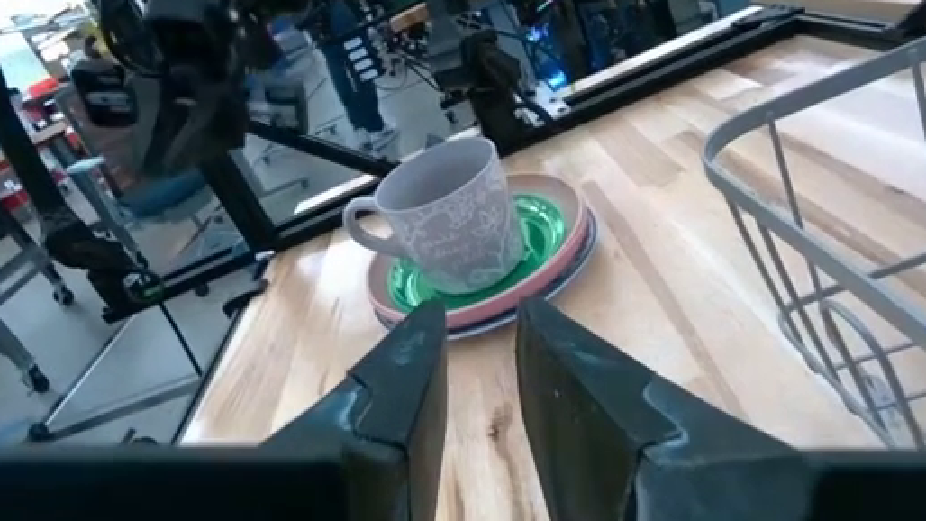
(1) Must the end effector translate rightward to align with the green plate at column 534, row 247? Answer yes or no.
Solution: yes
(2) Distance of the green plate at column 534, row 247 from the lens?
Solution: Estimated at 476 millimetres.
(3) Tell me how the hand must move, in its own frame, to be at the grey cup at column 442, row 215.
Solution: Move the gripper 2 millimetres left, 82 millimetres down and 298 millimetres forward.
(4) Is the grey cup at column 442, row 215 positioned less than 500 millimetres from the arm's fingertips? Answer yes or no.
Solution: yes
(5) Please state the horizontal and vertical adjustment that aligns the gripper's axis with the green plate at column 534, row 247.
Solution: It's 73 millimetres right and 126 millimetres down.
